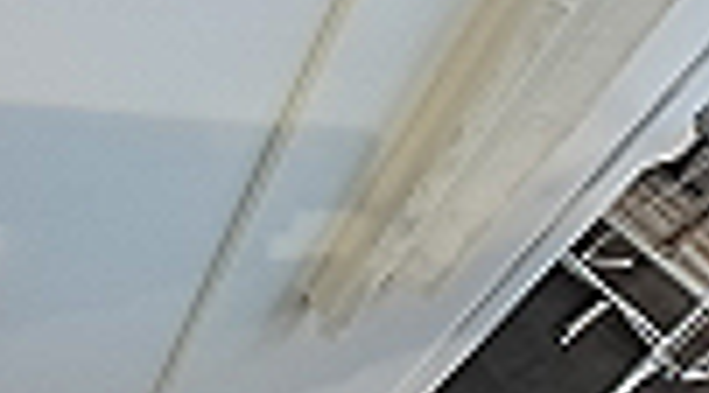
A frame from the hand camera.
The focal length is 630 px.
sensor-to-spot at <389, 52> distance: 23.2 centimetres
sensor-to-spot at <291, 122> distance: 22.5 centimetres
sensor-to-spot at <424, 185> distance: 26.3 centimetres
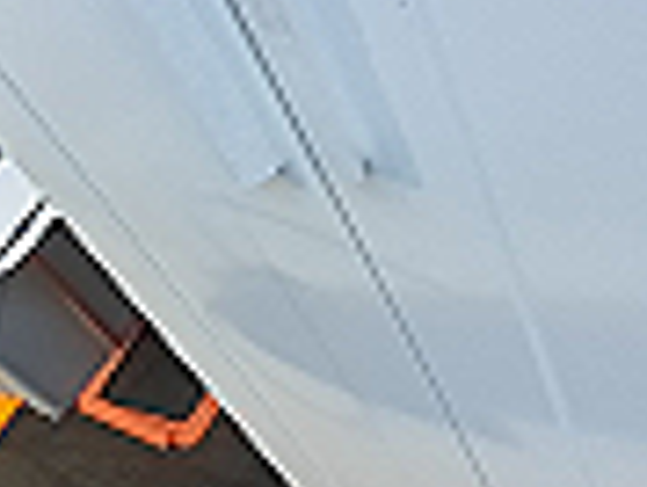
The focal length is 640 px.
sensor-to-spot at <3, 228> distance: 119.2 centimetres
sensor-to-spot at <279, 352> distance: 70.5 centimetres
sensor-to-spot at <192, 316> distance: 74.6 centimetres
